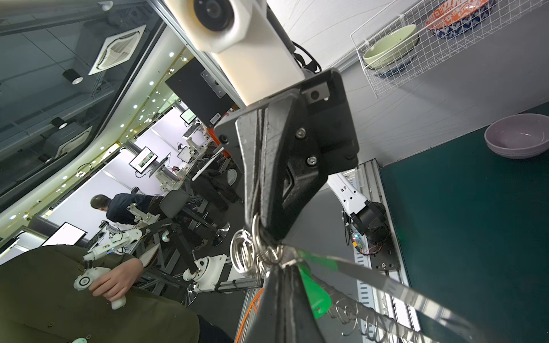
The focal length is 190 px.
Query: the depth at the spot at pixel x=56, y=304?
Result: Approximately 64.7 cm
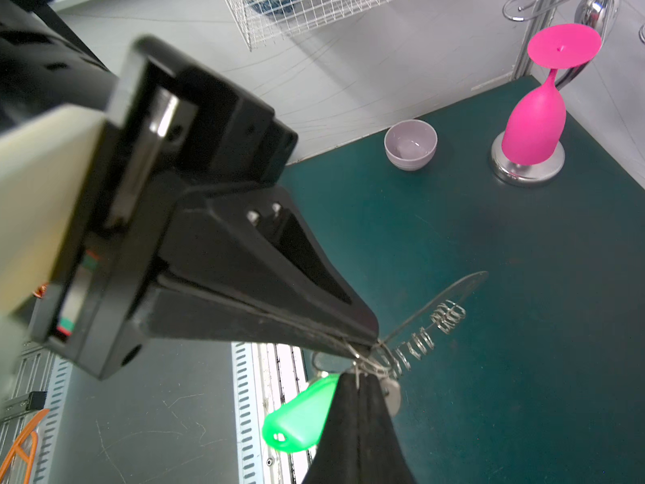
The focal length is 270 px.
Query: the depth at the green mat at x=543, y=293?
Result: Approximately 44.4 cm
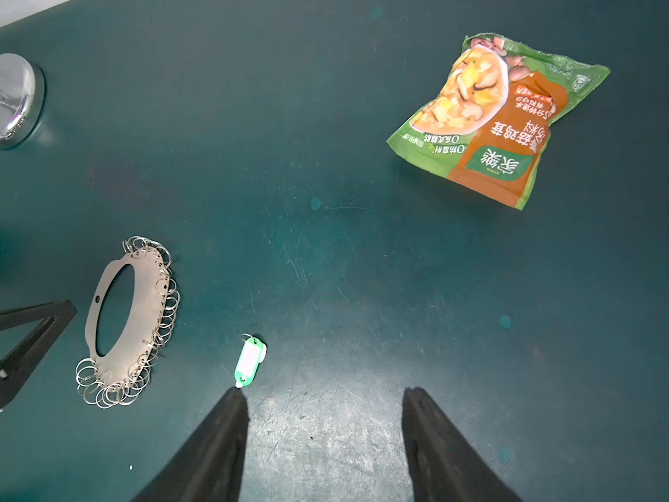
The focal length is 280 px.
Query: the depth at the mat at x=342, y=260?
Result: Approximately 30.2 cm
